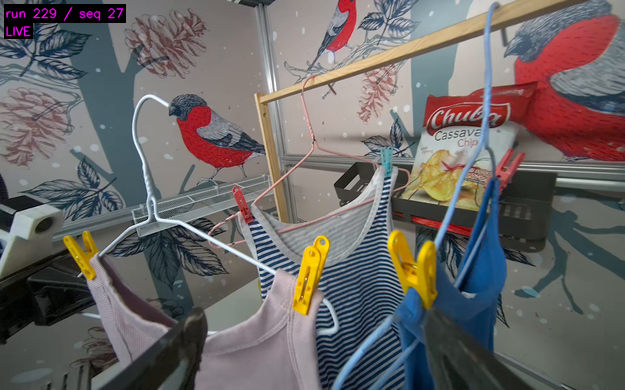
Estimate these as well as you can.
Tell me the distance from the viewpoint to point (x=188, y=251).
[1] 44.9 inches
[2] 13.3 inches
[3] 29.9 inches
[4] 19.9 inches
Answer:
[3]
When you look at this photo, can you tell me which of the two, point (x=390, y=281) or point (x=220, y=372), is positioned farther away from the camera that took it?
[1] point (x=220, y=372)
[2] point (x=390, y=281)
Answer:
[2]
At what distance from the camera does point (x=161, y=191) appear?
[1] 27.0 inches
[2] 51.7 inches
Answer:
[1]
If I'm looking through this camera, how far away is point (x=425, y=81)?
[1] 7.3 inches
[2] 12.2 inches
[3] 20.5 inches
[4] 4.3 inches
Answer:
[3]
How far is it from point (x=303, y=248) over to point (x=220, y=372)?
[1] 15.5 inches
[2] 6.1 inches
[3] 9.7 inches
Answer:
[3]
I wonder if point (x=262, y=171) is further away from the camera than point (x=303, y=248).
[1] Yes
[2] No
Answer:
[1]
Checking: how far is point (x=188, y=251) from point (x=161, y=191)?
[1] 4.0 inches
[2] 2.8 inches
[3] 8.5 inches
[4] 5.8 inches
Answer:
[3]
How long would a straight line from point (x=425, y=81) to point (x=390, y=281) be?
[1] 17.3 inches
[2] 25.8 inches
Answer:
[1]
